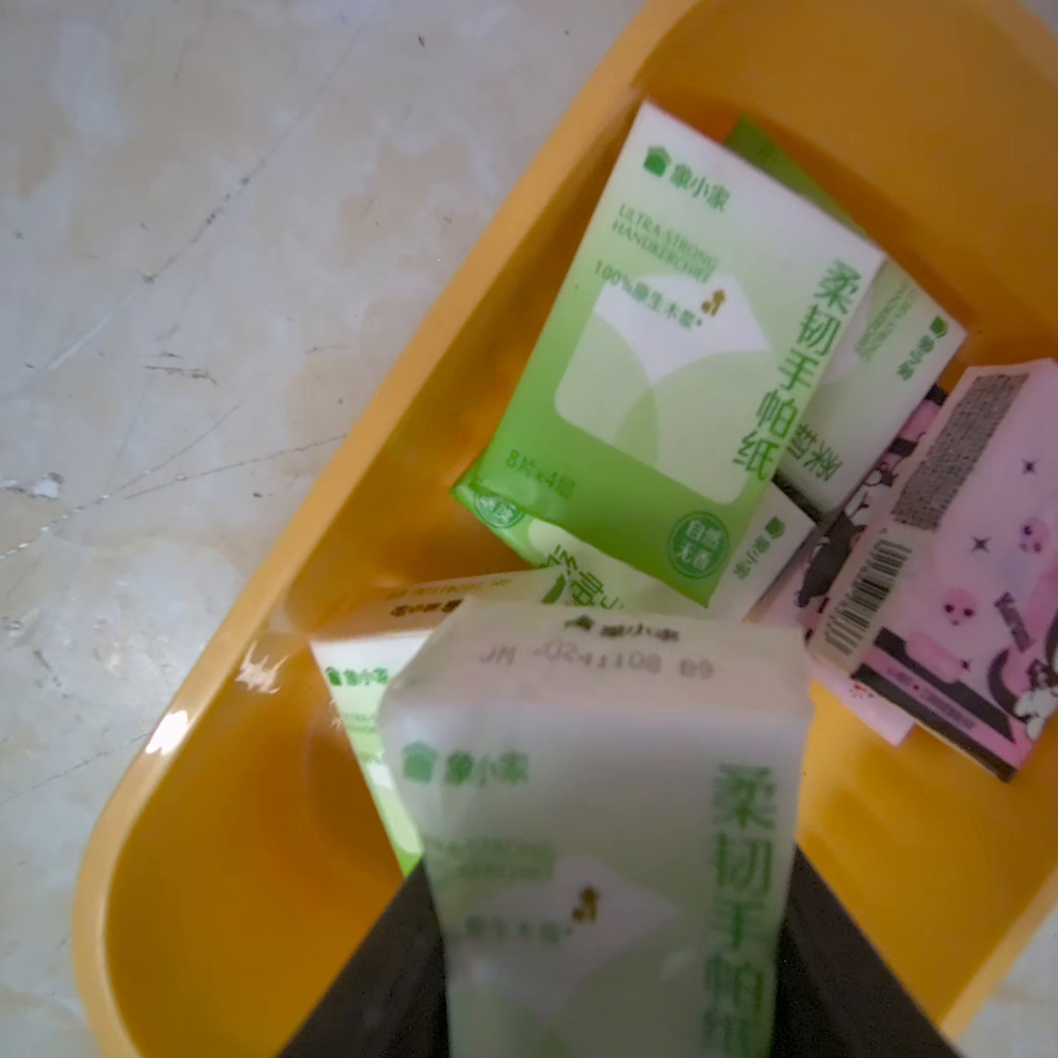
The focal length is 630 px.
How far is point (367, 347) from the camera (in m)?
0.17
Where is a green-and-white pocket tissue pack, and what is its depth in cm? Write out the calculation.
Position in the image: (593, 742)
Edges: (424, 846), (787, 877)
Apparent span = sqrt((787 - 424)**2 + (877 - 846)**2) = 364 px
Real span ~ 4.3 cm
Distance from the camera = focal length * real span / apparent span = 630 * 4.3 / 364 = 7.4 cm
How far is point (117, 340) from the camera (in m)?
0.16
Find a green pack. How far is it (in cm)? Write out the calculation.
Position in the image: (718, 280)
Edges: (558, 296), (800, 416)
Apparent span = sqrt((800 - 558)**2 + (416 - 296)**2) = 270 px
Real span ~ 5.2 cm
Distance from the camera = focal length * real span / apparent span = 630 * 5.2 / 270 = 12.1 cm
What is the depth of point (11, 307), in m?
0.16
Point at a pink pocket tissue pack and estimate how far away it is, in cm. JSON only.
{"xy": [997, 563], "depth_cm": 13.3}
